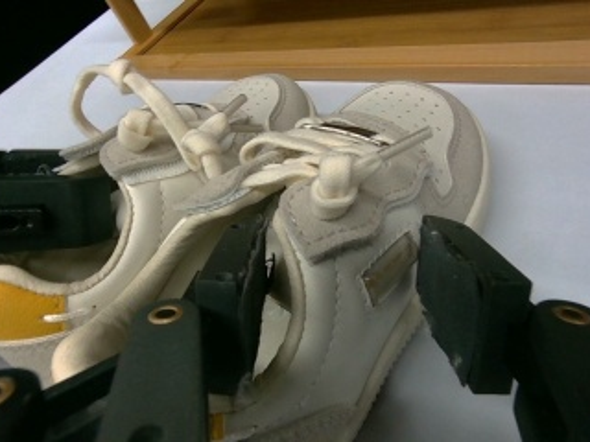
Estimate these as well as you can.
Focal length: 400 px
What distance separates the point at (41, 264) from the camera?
12.8 cm.

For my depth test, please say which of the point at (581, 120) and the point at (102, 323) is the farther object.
The point at (581, 120).

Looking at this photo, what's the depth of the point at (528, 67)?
17.9 cm.

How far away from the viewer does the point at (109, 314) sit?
8.6 cm.

